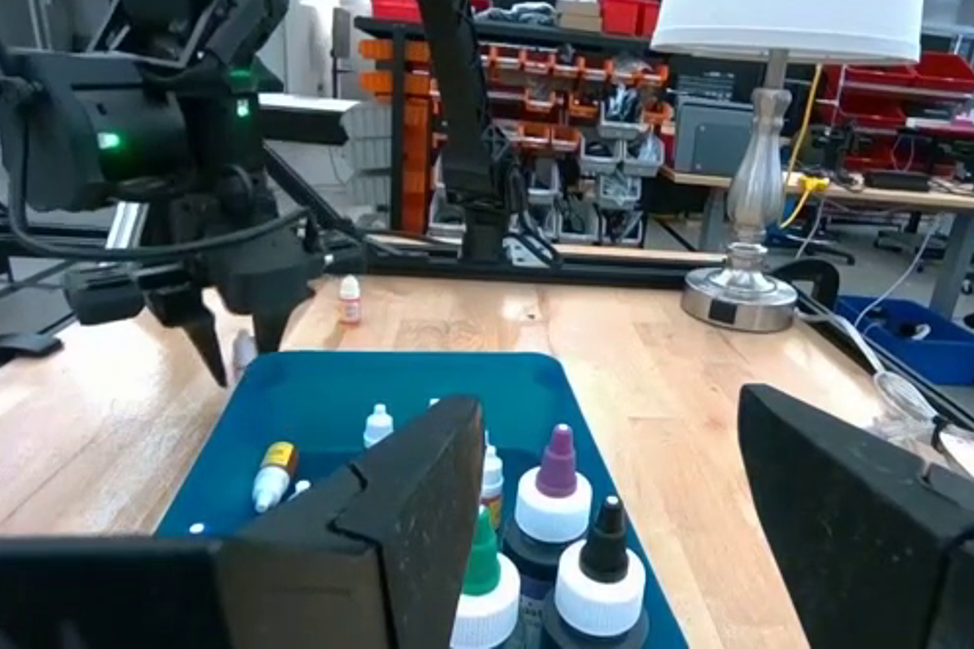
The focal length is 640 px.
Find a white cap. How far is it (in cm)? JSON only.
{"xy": [599, 606], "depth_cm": 18.8}
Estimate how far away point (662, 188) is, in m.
2.51
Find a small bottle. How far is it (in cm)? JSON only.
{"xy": [278, 466], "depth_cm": 35.7}
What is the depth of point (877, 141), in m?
3.00
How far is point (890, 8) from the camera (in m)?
0.53
